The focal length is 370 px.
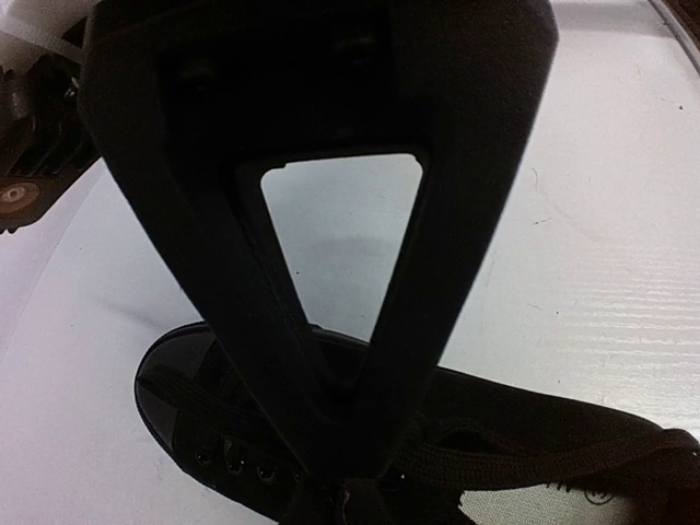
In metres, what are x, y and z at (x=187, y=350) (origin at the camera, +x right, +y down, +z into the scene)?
(-0.072, 0.045, 0.163)

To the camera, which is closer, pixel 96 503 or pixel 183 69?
pixel 183 69

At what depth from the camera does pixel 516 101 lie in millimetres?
37

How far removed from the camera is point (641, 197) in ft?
0.510

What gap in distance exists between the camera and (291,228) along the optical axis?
24.3 centimetres

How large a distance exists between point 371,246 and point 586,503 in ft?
0.541

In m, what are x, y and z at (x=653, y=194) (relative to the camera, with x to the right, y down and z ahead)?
(0.172, -0.034, 0.153)

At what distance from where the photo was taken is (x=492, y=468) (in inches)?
3.11

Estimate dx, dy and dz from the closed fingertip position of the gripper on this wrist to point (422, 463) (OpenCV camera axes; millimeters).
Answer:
(21, 3, -8)

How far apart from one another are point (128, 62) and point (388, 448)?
73 millimetres

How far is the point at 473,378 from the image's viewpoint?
12.2cm

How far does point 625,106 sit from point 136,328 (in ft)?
1.279

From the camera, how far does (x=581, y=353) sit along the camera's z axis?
134 mm

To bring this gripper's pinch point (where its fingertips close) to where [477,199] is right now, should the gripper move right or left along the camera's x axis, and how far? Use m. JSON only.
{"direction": "right", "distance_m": 0.016}

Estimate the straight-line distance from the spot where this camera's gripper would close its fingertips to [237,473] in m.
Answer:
0.057

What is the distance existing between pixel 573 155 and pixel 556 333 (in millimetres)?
111

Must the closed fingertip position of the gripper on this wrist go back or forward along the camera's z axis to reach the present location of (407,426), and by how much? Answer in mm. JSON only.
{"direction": "back", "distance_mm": 36}

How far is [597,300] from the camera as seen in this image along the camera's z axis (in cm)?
14.3

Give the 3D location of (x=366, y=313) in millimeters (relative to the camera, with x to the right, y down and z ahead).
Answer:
(13, 29, 188)

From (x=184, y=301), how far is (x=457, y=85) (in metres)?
0.249

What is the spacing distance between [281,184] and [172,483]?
0.216 meters

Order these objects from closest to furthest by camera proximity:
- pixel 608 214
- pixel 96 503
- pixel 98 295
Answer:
pixel 608 214 → pixel 96 503 → pixel 98 295

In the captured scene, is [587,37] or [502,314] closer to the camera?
[502,314]

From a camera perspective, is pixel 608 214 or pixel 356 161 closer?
pixel 608 214

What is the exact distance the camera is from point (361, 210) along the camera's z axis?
22.6 centimetres

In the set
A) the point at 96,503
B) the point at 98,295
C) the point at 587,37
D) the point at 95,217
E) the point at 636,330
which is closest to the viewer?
the point at 636,330

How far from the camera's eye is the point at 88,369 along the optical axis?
0.837 feet
